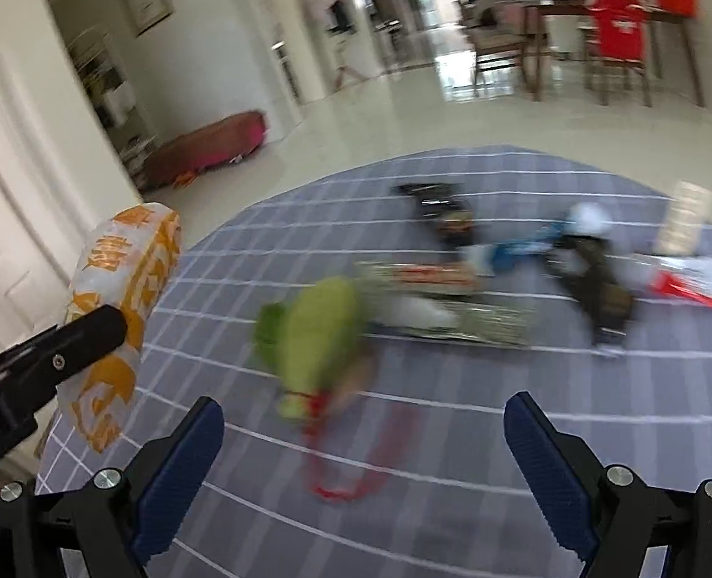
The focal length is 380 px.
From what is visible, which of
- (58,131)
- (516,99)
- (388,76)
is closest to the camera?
(58,131)

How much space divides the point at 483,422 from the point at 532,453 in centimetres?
7.4

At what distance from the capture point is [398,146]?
211.7cm

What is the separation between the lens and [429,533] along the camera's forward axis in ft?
0.425

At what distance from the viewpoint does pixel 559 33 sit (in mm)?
2700

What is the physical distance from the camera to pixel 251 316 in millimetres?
265

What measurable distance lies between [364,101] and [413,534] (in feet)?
11.212

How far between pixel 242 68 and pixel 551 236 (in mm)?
2975

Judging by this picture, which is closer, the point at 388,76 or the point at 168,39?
the point at 168,39

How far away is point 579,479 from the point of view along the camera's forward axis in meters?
0.067

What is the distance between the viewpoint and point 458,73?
305.9 centimetres

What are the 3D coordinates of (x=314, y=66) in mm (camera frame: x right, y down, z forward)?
(-417, -2168, 3270)

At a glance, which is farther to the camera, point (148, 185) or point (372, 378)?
point (148, 185)

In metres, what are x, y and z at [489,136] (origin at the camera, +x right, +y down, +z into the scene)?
(0.728, -0.844, 1.908)

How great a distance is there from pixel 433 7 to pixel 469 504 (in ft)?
17.113

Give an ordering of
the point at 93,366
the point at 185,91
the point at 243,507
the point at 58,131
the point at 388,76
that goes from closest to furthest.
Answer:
the point at 93,366
the point at 243,507
the point at 58,131
the point at 185,91
the point at 388,76

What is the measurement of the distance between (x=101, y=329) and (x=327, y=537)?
0.126 meters

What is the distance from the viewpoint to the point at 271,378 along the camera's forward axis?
0.218m

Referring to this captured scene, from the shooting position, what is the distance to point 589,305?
0.567 feet

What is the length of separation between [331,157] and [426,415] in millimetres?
2300

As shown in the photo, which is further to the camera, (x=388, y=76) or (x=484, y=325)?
(x=388, y=76)

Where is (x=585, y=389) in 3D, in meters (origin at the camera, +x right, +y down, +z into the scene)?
(0.106, 0.046, 0.149)

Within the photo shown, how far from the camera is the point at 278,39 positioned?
3076mm
